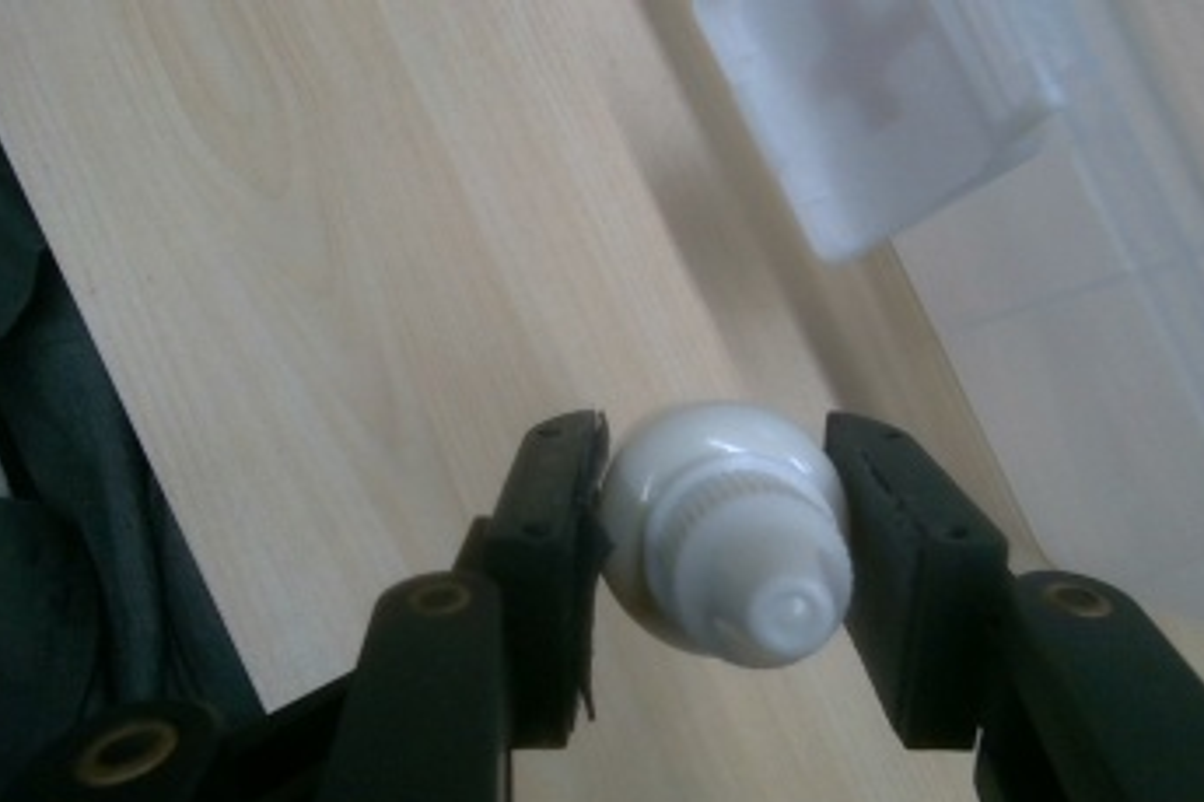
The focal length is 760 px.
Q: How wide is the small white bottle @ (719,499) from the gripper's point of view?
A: About 2.6 centimeters, judging by the image.
